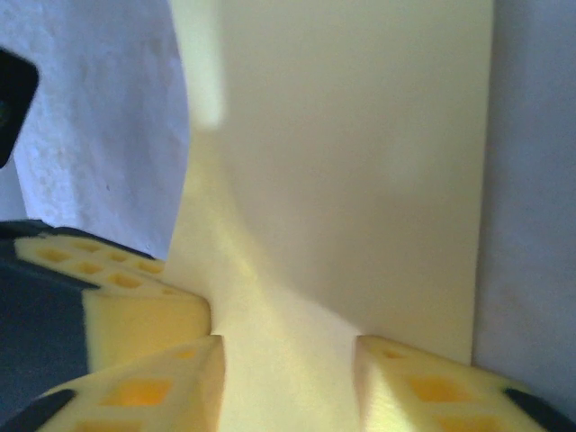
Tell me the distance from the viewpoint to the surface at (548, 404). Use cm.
Its depth is about 6.5 centimetres.
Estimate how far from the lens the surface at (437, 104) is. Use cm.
About 6.8 centimetres.
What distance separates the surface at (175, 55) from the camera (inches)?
Roughly 5.2 inches from the viewpoint.
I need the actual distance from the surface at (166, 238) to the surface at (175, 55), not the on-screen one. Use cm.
Straight line: 8.5 centimetres.
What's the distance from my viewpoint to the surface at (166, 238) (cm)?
17.4 centimetres from the camera.
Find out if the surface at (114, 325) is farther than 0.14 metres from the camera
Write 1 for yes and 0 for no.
0
